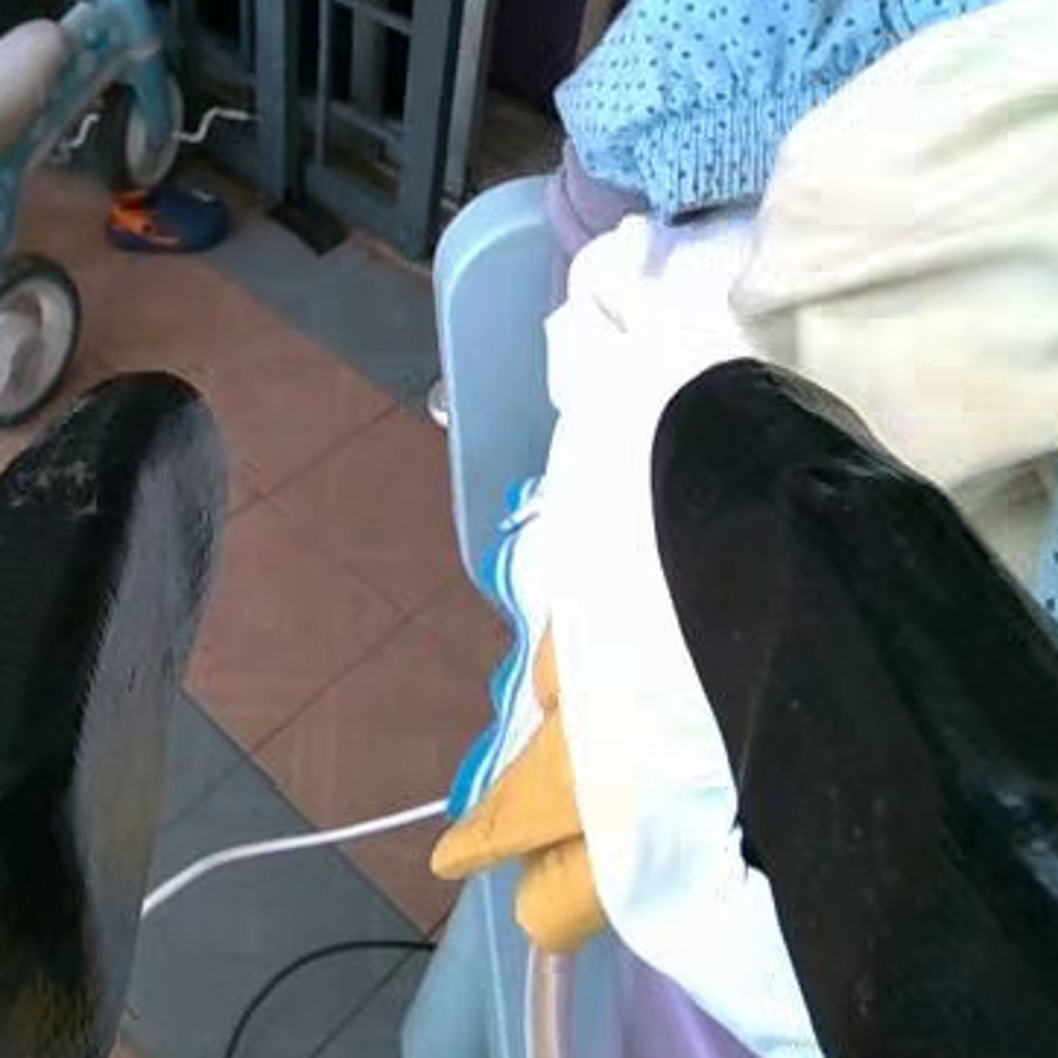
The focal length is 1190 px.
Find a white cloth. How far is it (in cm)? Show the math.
Location: (641, 322)
Opposite edges: (616, 231), (682, 985)
Size in the image = sqrt((682 - 616)^2 + (985 - 231)^2) = 757 px
Actual size ≈ 17.5 cm
Depth = focal length * actual size / size in the image = 1190 * 17.5 / 757 = 27.5 cm
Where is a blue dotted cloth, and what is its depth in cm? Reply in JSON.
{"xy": [752, 21], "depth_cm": 29.0}
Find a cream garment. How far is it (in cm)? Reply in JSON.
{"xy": [1027, 226], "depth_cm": 18.5}
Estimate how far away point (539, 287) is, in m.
0.39
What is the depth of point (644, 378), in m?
0.26
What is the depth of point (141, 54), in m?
1.28
